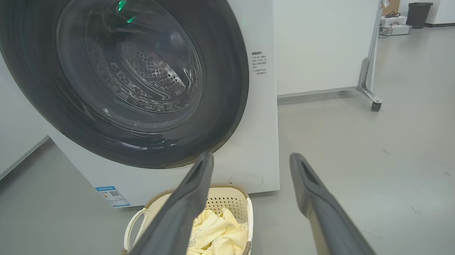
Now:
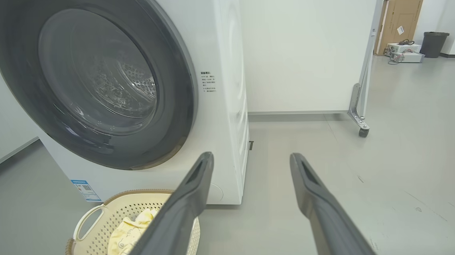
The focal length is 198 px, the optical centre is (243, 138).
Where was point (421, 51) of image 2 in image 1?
[407, 23]
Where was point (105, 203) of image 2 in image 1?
[146, 207]
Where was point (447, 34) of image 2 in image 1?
[431, 4]
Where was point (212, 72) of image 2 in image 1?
[264, 52]
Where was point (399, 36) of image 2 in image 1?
[385, 9]
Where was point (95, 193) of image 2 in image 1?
[124, 198]
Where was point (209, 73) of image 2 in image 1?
[260, 53]
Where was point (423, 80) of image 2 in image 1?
[416, 51]
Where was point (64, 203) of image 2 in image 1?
[86, 214]
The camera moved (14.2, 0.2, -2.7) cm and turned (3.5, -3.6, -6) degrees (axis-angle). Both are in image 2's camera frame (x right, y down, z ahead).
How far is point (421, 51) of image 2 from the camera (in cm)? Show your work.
Same point in image 1: (407, 23)
Lens distortion: too large to triangulate
Depth by eye ≈ 249.2 cm
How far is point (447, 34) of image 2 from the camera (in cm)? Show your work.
Same point in image 1: (431, 4)
Lens distortion: too large to triangulate
Depth by eye ≈ 232.0 cm
